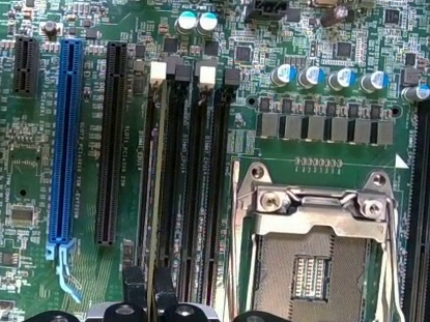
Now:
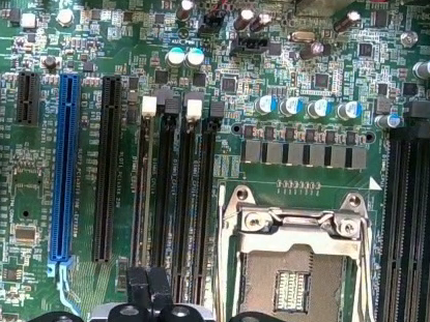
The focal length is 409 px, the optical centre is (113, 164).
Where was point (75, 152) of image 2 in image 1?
[76, 126]
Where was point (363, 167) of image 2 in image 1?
[389, 143]
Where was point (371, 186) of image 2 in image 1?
[397, 164]
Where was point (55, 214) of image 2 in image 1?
[55, 194]
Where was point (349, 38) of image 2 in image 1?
[374, 4]
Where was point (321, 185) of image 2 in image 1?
[343, 163]
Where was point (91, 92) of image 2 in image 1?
[95, 61]
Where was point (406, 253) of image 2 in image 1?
out of view
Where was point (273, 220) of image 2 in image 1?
[290, 199]
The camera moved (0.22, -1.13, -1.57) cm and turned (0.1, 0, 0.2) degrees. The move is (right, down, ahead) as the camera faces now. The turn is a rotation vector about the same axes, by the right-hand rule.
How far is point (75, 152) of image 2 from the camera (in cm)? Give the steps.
Match in image 1: (76, 126)
Lens distortion: small
With the camera's turn undone = (76, 126) rotated by (-0.1, 0, -0.2) degrees = (76, 127)
Shift in y = 127 - 152 = -25 px
Pixels from centre = 127 - 164 = -37 px
Depth = (focal length · move down - pixels from centre · move ahead) / shift = (409 · (-1.13) - (-37) · (-1.57)) / (-25) = (-462.17 - 58.09) / (-25) = -520.26 / (-25) = 20.8 cm
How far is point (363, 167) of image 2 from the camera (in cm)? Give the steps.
Match in image 1: (389, 143)
Lens distortion: small
With the camera's turn undone = (389, 143) rotated by (-0.1, 0, -0.2) degrees = (389, 143)
Shift in x = 389 - 363 = 26 px
Pixels from centre = 389 - 113 = 276 px
Depth = (focal length · move right - pixels from centre · move ahead) / shift = (409 · 0.22 - 276 · (-1.57)) / 26 = (89.98 - (-433.32)) / 26 = 523.3 / 26 = 20.1 cm
